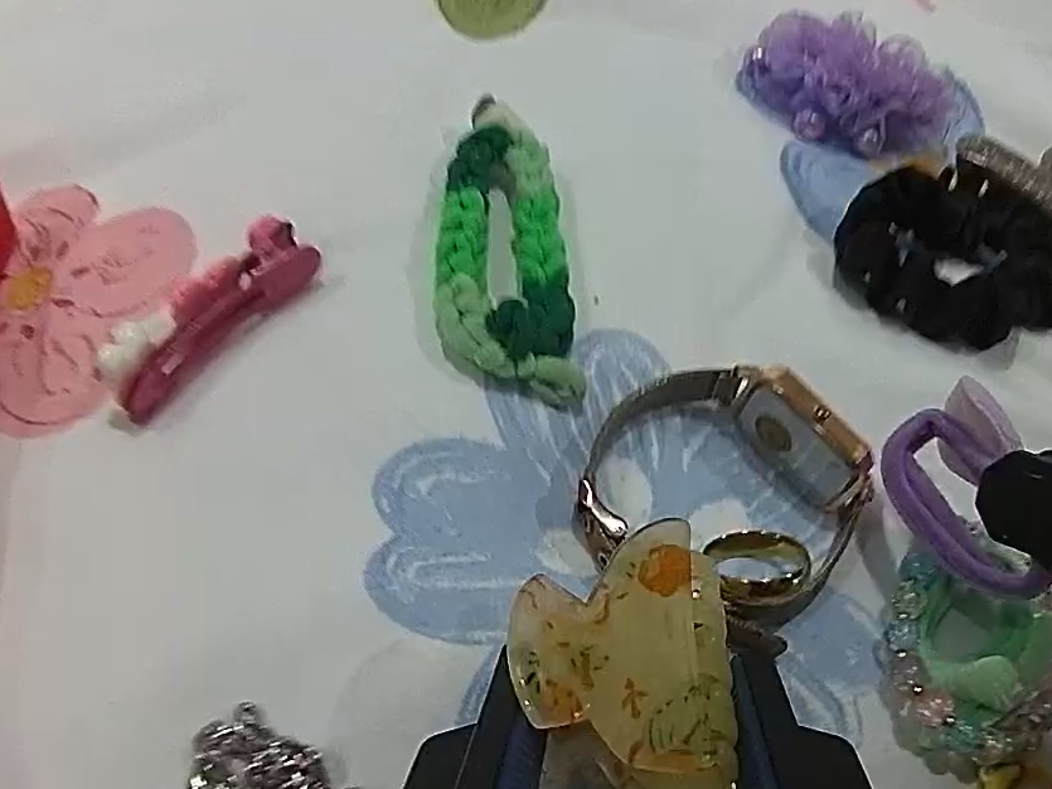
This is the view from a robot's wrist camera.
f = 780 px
Suppose a lens blur is added that grows stronger with distance from the camera. Which of the pink clip seen at (218, 314) or the black scrunchie seen at (961, 270) would be more blurred? Return JSON.
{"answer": "the black scrunchie"}
Suppose one were moved onto the camera's line of sight to the other, both keeping their distances. Which of the black scrunchie seen at (961, 270) or the pink clip seen at (218, 314) would be blocked? Return JSON.
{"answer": "the black scrunchie"}
Were the black scrunchie seen at (961, 270) and the pink clip seen at (218, 314) swapped, would the camera then see the black scrunchie seen at (961, 270) to the right or left of the pink clip seen at (218, 314)? Return JSON.
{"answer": "left"}
After a left-right flip of the picture, where would the green braided clip seen at (504, 264) sit relative to the black scrunchie seen at (961, 270): left or right? Return JSON.
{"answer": "right"}
After a horizontal flip of the picture, would the pink clip seen at (218, 314) sit further to the left or right than the green braided clip seen at (504, 264)? Return JSON.
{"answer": "right"}
